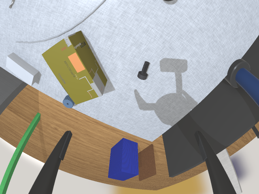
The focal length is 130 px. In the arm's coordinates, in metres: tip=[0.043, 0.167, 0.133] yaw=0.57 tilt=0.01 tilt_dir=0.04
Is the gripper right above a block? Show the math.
Block: pixel (21, 68)
Where the gripper would land: (131, 53)
Gap right in the picture ≈ -0.301 m
Gap up in the picture ≈ -0.001 m
Picture right, in the arm's axes = (cos(yaw), sin(yaw)) = (cos(0.57), sin(0.57)) = (0.842, 0.540)
Picture up, in the arm's axes = (-sin(yaw), cos(yaw)) = (-0.540, 0.842)
Move = gap right * picture right + gap up * picture up = -0.301 * (0.842, 0.540) + (-0.001) * (-0.540, 0.842) = (-0.253, -0.163) m
Target = tip + move = (0.043, 0.167) + (-0.253, -0.163) = (-0.210, 0.004) m
Length of the move = sqrt((-0.253)^2 + (-0.163)^2) = 0.301 m
Lined up (within 0.02 m)? 0.301 >= 0.02, so no
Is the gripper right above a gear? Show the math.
Gear: pixel (68, 102)
Where the gripper would land: (131, 53)
Gap right in the picture ≈ -0.181 m
Gap up in the picture ≈ -0.124 m
Picture right, in the arm's axes = (cos(yaw), sin(yaw)) = (cos(0.57), sin(0.57)) = (0.842, 0.540)
Picture up, in the arm's axes = (-sin(yaw), cos(yaw)) = (-0.540, 0.842)
Move = gap right * picture right + gap up * picture up = -0.181 * (0.842, 0.540) + (-0.124) * (-0.540, 0.842) = (-0.085, -0.202) m
Target = tip + move = (0.043, 0.167) + (-0.085, -0.202) = (-0.042, -0.035) m
Length of the move = sqrt((-0.085)^2 + (-0.202)^2) = 0.219 m
Lined up (within 0.02 m)? 0.219 >= 0.02, so no
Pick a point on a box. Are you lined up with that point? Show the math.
Box: pixel (76, 68)
Where the gripper would land: (131, 53)
Gap right in the picture ≈ -0.105 m
Gap up in the picture ≈ -0.003 m
Picture right, in the arm's axes = (cos(yaw), sin(yaw)) = (cos(0.57), sin(0.57)) = (0.842, 0.540)
Picture up, in the arm's axes = (-sin(yaw), cos(yaw)) = (-0.540, 0.842)
Move = gap right * picture right + gap up * picture up = -0.105 * (0.842, 0.540) + (-0.003) * (-0.540, 0.842) = (-0.087, -0.059) m
Target = tip + move = (0.043, 0.167) + (-0.087, -0.059) = (-0.044, 0.108) m
Length of the move = sqrt((-0.087)^2 + (-0.059)^2) = 0.105 m
Lined up (within 0.02 m)? 0.105 >= 0.02, so no
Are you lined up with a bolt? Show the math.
Bolt: pixel (142, 73)
Where the gripper would land: (131, 53)
Gap right in the picture ≈ 0.025 m
Gap up in the picture ≈ -0.043 m
Picture right, in the arm's axes = (cos(yaw), sin(yaw)) = (cos(0.57), sin(0.57)) = (0.842, 0.540)
Picture up, in the arm's axes = (-sin(yaw), cos(yaw)) = (-0.540, 0.842)
Move = gap right * picture right + gap up * picture up = 0.025 * (0.842, 0.540) + (-0.043) * (-0.540, 0.842) = (0.044, -0.023) m
Target = tip + move = (0.043, 0.167) + (0.044, -0.023) = (0.087, 0.144) m
Length of the move = sqrt(0.044^2 + (-0.023)^2) = 0.050 m
Lined up (within 0.02 m)? 0.050 >= 0.02, so no
